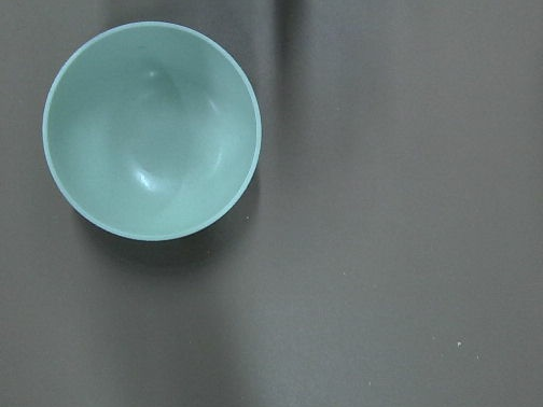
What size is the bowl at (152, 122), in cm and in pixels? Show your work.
Real size ≈ 13.6 cm
Edge pixels: (151, 22), (151, 239)
Size in pixels = 239 − 22 = 217 px
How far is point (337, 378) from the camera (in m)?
0.369
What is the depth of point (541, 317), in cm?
37.1
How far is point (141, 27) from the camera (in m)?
0.311
